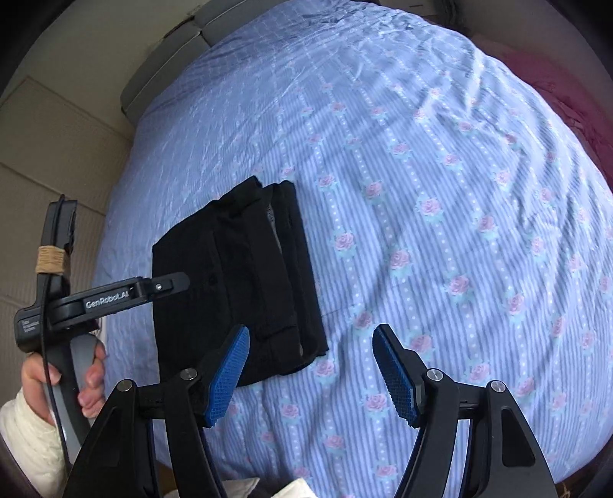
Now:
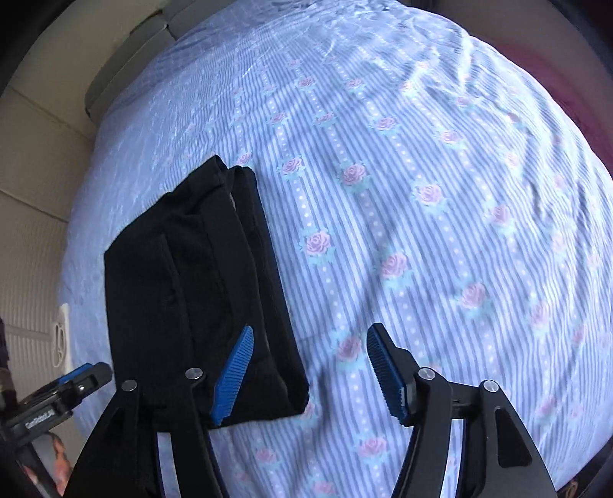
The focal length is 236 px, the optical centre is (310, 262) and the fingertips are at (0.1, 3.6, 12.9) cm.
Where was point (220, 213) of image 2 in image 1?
[257, 221]
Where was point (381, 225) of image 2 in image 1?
[391, 230]
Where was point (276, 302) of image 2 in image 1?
[302, 288]
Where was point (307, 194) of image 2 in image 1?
[338, 203]
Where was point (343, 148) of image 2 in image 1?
[366, 169]
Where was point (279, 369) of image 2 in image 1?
[301, 339]
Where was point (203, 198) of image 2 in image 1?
[245, 207]
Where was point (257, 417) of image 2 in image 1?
[285, 372]
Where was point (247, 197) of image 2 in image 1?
[283, 207]
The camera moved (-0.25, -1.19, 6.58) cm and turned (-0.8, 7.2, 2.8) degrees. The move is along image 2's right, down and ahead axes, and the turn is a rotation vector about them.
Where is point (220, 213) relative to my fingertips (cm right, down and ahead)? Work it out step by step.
In image 1: (257, 221)
Lens distortion: too large to triangulate
Depth by eye ≈ 20.4 cm
Right of the camera ≈ -8.3 cm
Down from the camera ≈ -4.5 cm
Offset = (right, down, depth) - fingertips = (-8.3, -4.5, 20.4) - (0.1, 3.6, 12.9) = (-8.4, -8.1, 7.5) cm
Between the fingers? no
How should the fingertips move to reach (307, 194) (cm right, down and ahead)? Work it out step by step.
In image 1: (338, 203)
Lens distortion: small
With the camera's turn undone = (338, 203) rotated by (0.8, -7.2, -2.8) degrees = (305, 199)
Disparity in y = 199 - 194 = 5 px, too small to triangulate
Depth by eye ≈ 20.3 cm
Right of the camera ≈ -0.2 cm
Down from the camera ≈ -6.1 cm
Offset = (right, down, depth) - fingertips = (-0.2, -6.1, 20.3) - (0.1, 3.6, 12.9) = (-0.3, -9.7, 7.4) cm
Between the fingers? no
